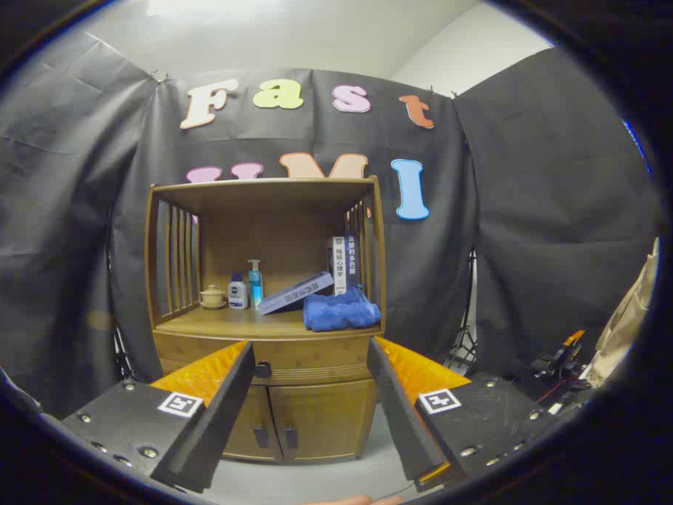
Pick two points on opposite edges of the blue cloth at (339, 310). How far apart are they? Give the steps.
Real span ≈ 16.3 cm
Edges: (303, 318), (372, 304)
Span in the image = √((372 - 303)² + (318 - 304)²) = 70 px
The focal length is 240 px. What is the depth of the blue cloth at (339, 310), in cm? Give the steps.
Depth = focal length × real span / span in the image = 240 × 16.3 / 70 = 55.9 cm
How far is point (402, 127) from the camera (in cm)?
100.9
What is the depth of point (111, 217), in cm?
73.6
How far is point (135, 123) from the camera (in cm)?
75.4
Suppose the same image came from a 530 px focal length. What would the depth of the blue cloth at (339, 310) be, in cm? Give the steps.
Depth = focal length × real span / span in the image = 530 × 16.3 / 70 = 123.4 cm
